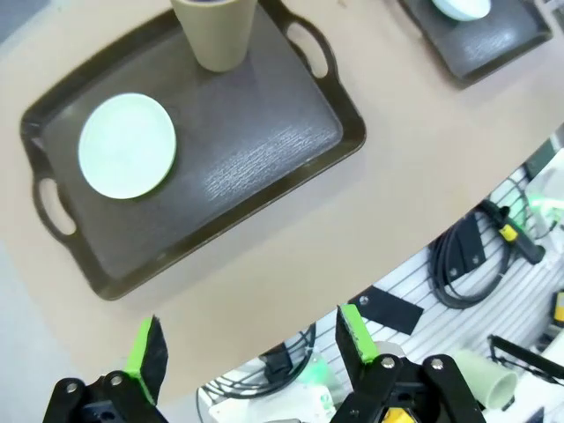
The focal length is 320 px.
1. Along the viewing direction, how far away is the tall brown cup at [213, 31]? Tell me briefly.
The z-distance from the camera to the tall brown cup at [213, 31] is 25.9 cm.
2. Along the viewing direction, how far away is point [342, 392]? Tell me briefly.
The z-distance from the camera to point [342, 392] is 54.6 cm.
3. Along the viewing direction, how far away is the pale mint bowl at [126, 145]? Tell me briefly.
The z-distance from the camera to the pale mint bowl at [126, 145] is 32.2 cm.
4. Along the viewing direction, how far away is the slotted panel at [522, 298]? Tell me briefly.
The z-distance from the camera to the slotted panel at [522, 298] is 59.4 cm.
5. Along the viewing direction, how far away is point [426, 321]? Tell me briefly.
The z-distance from the camera to point [426, 321] is 56.6 cm.
